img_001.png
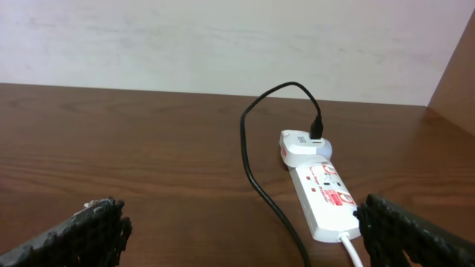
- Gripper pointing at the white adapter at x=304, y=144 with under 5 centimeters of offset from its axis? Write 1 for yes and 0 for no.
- 0
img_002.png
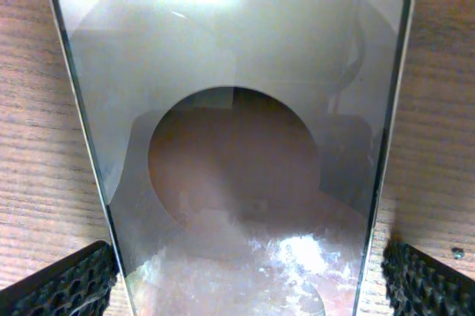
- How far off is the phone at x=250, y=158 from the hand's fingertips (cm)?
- About 3.7 centimeters
